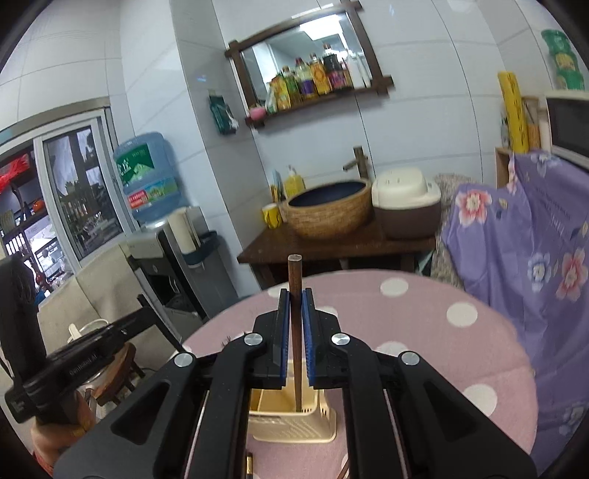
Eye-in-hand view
the spot at column 121, row 359 depth estimate: 456 millimetres
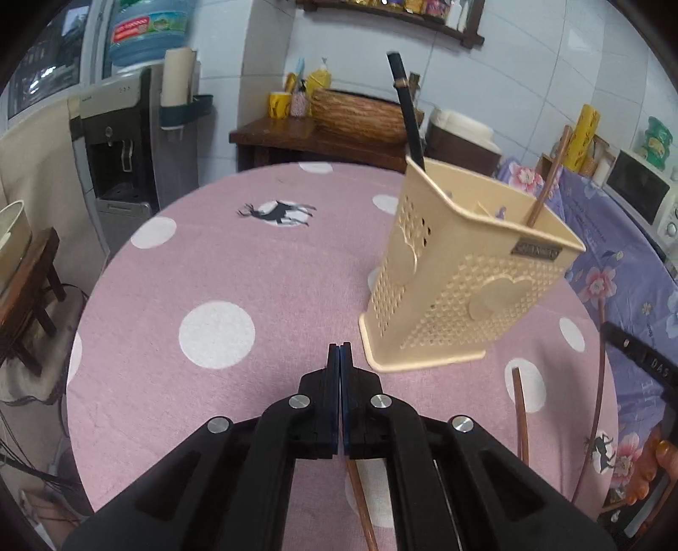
the spot at column 312, row 304 depth estimate: 250 millimetres
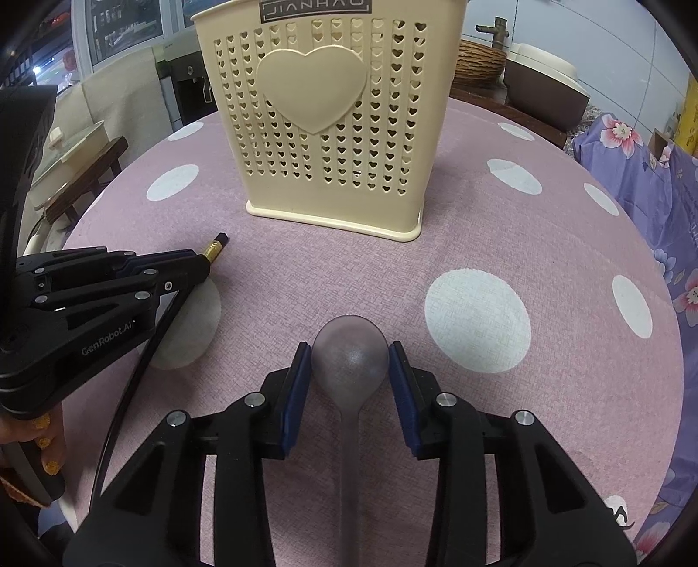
the spot at column 170, row 122 depth estimate: 756 millimetres
